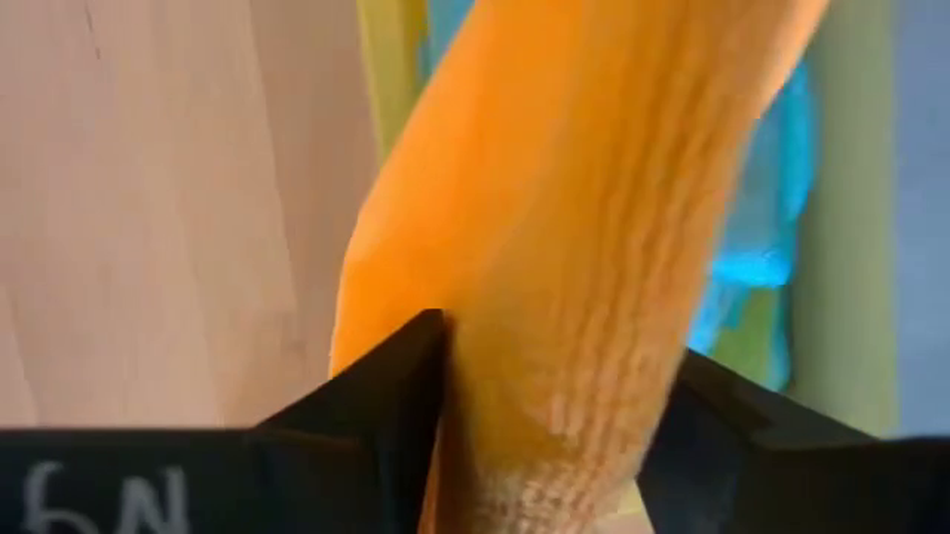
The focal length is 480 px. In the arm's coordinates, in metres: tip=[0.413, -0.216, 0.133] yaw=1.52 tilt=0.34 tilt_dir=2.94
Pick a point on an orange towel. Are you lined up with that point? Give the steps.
Orange towel: pixel (579, 252)
Where the gripper would land: (520, 350)
Error right in the image ≈ 0.003 m
Error up in the image ≈ 0.022 m
Image right, in the arm's axes = (cos(yaw), sin(yaw)) = (cos(1.52), sin(1.52)) = (0.051, 0.999)
Image up, in the arm's axes = (-sin(yaw), cos(yaw)) = (-0.999, 0.051)
Move = error right × image right + error up × image up = 0.003 × (0.051, 0.999) + 0.022 × (-0.999, 0.051) = (-0.022, 0.004) m
Target = tip + move = (0.413, -0.216) + (-0.022, 0.004) = (0.391, -0.212) m
Length of the move = √((-0.022)² + 0.004²) = 0.022 m
Lined up (within 0.02 m)? 0.022 ≥ 0.02, so no
